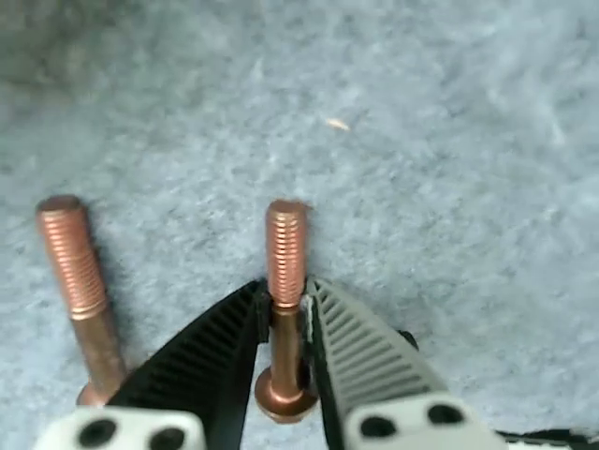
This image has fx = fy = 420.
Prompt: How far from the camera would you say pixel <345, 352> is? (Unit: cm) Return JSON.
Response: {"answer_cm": 9.6}

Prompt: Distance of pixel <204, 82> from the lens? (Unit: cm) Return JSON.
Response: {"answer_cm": 9.0}

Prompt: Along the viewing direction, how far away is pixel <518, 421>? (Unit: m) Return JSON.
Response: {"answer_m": 0.181}

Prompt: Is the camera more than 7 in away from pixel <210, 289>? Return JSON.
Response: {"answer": false}

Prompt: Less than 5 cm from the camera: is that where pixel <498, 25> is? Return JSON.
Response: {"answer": false}

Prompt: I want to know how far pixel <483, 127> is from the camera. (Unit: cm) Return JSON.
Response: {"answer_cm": 10.2}

